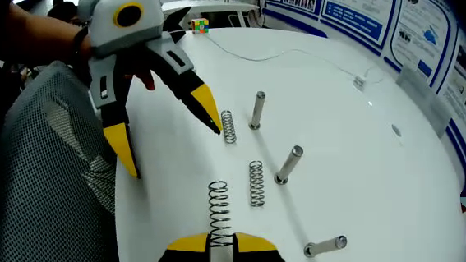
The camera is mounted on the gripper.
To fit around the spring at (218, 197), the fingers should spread 2.1 cm.
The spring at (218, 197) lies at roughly 18.5 cm from the camera.
